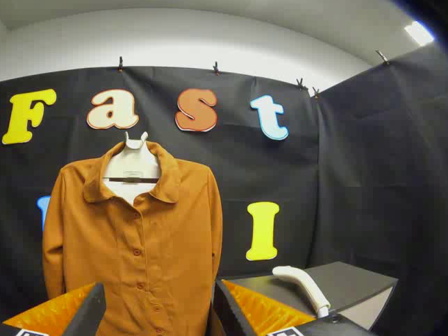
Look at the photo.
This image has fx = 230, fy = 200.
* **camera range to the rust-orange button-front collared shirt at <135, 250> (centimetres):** 45.2
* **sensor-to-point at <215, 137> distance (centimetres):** 107.9
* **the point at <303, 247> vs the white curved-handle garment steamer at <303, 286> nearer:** white curved-handle garment steamer at <303, 286>
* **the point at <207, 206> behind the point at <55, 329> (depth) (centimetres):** 48.5
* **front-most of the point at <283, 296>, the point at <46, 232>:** point at <46, 232>
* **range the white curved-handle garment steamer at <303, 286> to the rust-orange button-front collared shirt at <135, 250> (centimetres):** 44.1
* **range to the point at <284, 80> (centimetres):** 139.3
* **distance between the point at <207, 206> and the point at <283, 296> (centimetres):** 34.7
